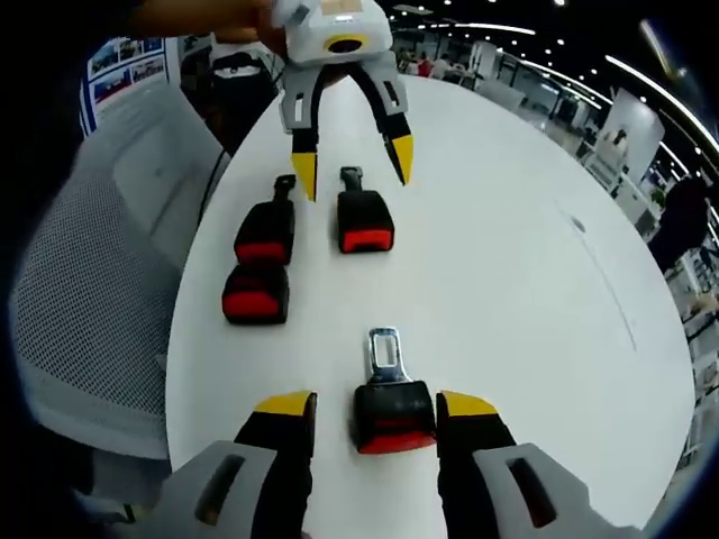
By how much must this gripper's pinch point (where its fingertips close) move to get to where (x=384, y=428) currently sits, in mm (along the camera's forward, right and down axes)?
(-1, 7, 28)

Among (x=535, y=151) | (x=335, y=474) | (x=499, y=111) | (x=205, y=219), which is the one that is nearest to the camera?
(x=335, y=474)

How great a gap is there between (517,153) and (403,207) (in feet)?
1.631

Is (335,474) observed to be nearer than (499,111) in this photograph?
Yes

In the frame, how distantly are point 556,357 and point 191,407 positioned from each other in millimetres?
357

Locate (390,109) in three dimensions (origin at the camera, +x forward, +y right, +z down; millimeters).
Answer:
(172, 21, -151)

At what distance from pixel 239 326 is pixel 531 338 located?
0.930 ft

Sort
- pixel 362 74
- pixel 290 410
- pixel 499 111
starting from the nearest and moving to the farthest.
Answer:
1. pixel 290 410
2. pixel 362 74
3. pixel 499 111

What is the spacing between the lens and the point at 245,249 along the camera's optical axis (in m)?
0.187

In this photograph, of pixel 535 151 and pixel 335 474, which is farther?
pixel 535 151

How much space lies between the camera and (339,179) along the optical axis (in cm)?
30.8

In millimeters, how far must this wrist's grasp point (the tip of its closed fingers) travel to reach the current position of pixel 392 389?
24

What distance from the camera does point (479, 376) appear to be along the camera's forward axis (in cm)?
17.8

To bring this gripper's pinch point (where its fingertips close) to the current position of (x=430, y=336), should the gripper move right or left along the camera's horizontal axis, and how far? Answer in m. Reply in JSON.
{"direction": "right", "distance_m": 0.051}

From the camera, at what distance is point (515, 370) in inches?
7.18

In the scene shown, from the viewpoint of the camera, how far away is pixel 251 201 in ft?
0.893

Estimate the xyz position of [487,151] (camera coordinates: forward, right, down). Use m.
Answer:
(0.448, 0.282, -0.301)

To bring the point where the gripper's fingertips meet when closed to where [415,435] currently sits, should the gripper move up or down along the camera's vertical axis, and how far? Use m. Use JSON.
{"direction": "down", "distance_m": 0.035}

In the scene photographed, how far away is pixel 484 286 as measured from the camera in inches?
9.07

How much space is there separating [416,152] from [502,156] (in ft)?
0.839

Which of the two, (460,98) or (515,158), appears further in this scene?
(460,98)

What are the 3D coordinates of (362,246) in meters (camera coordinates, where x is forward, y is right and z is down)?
(0.224, -0.004, -0.031)

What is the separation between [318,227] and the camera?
0.252m

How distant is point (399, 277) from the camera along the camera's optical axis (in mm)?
226

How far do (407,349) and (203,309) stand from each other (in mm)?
188

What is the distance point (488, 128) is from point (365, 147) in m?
0.513

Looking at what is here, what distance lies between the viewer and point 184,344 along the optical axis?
164mm
